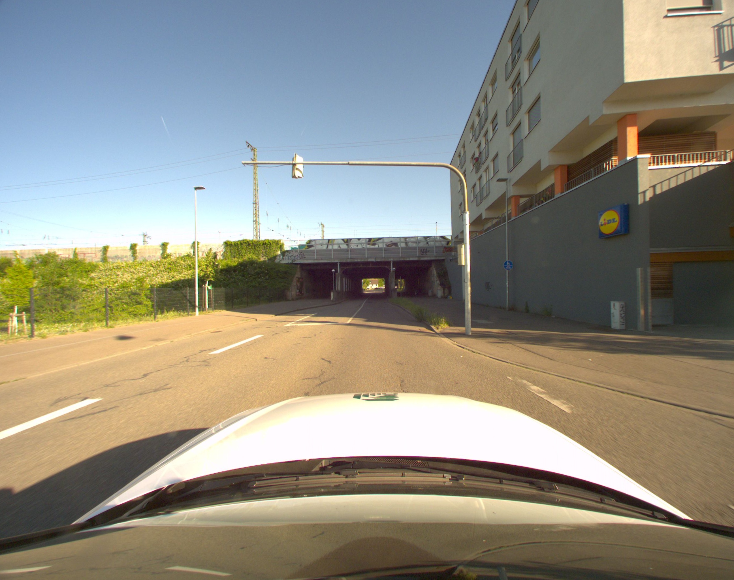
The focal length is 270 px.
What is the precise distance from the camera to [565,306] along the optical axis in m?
12.4

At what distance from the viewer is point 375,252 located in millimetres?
40309

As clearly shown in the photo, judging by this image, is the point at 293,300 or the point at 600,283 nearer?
the point at 600,283

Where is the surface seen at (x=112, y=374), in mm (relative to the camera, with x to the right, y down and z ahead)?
(-5317, 1743, 5631)

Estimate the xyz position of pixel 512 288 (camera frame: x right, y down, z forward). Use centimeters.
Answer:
(881, 1, 1720)

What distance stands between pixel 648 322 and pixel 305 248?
3756 centimetres

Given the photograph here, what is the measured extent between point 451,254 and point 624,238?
1214 inches

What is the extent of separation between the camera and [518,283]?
1653cm

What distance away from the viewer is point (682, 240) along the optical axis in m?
9.64

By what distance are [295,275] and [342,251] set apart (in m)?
7.50

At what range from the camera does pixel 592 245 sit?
1075 centimetres

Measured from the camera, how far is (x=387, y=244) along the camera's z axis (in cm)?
4034

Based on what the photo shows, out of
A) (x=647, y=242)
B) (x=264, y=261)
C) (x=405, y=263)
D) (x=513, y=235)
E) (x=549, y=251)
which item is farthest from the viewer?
(x=405, y=263)

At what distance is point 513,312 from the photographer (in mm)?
15270

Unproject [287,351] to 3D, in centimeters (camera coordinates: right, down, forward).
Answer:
(-220, 161, 712)

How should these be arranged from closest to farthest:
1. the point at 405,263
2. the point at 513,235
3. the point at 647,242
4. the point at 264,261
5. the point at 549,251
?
the point at 647,242 < the point at 549,251 < the point at 513,235 < the point at 264,261 < the point at 405,263

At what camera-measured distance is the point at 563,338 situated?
8136mm

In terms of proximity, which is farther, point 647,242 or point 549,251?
point 549,251

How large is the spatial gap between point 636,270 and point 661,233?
2197 millimetres

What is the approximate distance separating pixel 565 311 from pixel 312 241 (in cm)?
3428

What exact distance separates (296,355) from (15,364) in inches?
265

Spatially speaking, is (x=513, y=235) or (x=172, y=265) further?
(x=172, y=265)

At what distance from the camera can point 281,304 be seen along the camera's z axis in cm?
2935
